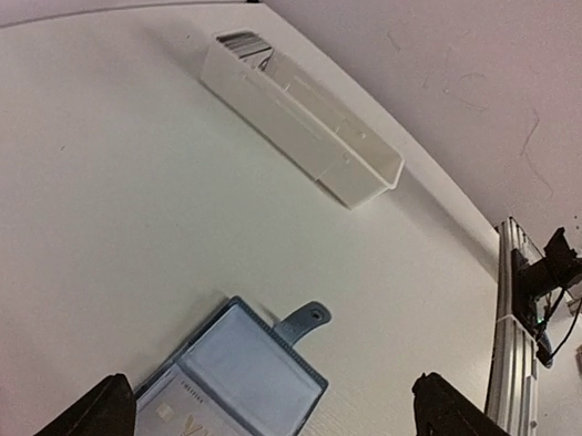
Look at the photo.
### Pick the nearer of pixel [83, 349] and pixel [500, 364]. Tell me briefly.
pixel [83, 349]

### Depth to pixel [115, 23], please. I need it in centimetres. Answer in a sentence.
I'd estimate 40.4 cm.

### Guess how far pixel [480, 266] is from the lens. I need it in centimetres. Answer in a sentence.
Pixel [480, 266] sits about 58.0 cm away.

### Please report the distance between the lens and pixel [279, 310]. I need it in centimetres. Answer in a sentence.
That's 30.9 cm.

